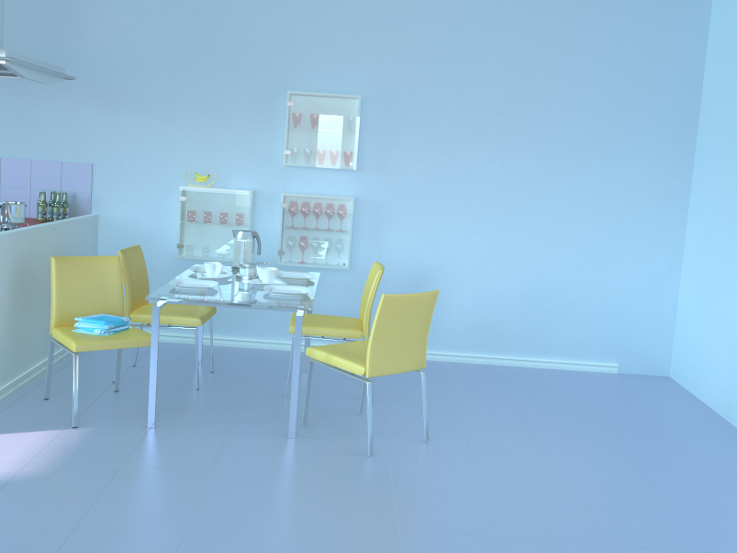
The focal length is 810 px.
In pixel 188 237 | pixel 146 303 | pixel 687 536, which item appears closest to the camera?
pixel 687 536

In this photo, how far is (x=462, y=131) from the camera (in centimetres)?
512

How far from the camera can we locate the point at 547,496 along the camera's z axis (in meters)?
3.21

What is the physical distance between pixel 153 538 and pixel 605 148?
3733 mm

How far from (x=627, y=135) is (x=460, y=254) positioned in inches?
50.1

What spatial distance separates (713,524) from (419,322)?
1.36m

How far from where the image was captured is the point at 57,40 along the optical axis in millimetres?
4979

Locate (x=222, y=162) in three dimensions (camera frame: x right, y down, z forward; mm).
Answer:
(-925, -725, 5108)

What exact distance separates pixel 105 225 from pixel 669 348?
12.2 ft

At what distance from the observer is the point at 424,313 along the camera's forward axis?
142 inches

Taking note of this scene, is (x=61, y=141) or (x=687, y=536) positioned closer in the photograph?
(x=687, y=536)

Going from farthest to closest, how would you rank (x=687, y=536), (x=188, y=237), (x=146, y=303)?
(x=188, y=237)
(x=146, y=303)
(x=687, y=536)

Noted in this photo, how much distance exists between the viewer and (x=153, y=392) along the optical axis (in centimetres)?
359

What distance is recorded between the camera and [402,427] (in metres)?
3.90

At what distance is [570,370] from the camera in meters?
5.32

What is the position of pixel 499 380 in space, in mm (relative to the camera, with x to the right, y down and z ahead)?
(782, 621, 4923)

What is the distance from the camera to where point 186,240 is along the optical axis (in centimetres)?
501

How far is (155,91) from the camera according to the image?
16.5 ft

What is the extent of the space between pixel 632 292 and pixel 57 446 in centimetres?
361

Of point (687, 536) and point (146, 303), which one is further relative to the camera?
point (146, 303)

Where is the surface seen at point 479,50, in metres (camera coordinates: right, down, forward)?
(0.69, -1.40, 5.05)

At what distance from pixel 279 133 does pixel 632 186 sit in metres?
2.25
